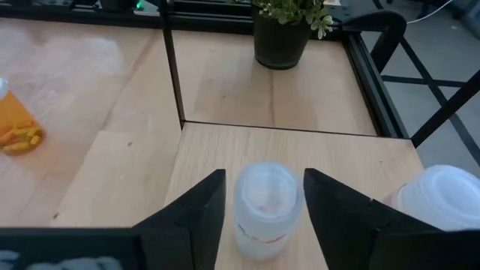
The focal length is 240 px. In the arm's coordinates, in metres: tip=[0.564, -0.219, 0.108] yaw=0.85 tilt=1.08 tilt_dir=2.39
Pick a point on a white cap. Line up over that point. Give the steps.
White cap: at (4, 83)
Going straight down, the gripper lands at: (262, 186)
Gap right in the picture ≈ -0.206 m
Gap up in the picture ≈ 0.108 m
Picture right, in the arm's axes = (cos(yaw), sin(yaw)) = (cos(0.85), sin(0.85)) = (0.660, 0.751)
Picture up, in the arm's axes = (-sin(yaw), cos(yaw)) = (-0.751, 0.660)
Move = gap right × picture right + gap up × picture up = -0.206 × (0.660, 0.751) + 0.108 × (-0.751, 0.660) = (-0.217, -0.083) m
Target = tip + move = (0.564, -0.219) + (-0.217, -0.083) = (0.347, -0.302) m
Distance to move = √((-0.217)² + (-0.083)²) = 0.232 m
Lined up already (within 0.02 m)? 0.232 ≥ 0.02, so no
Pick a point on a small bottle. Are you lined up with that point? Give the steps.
Small bottle: at (22, 134)
Going straight down, the gripper lands at: (262, 186)
Gap right in the picture ≈ -0.215 m
Gap up in the picture ≈ 0.095 m
Picture right, in the arm's axes = (cos(yaw), sin(yaw)) = (cos(0.85), sin(0.85)) = (0.660, 0.751)
Picture up, in the arm's axes = (-sin(yaw), cos(yaw)) = (-0.751, 0.660)
Move = gap right × picture right + gap up × picture up = -0.215 × (0.660, 0.751) + 0.095 × (-0.751, 0.660) = (-0.213, -0.099) m
Target = tip + move = (0.564, -0.219) + (-0.213, -0.099) = (0.351, -0.318) m
Distance to move = √((-0.213)² + (-0.099)²) = 0.235 m
Lined up (within 0.02 m)? 0.235 ≥ 0.02, so no
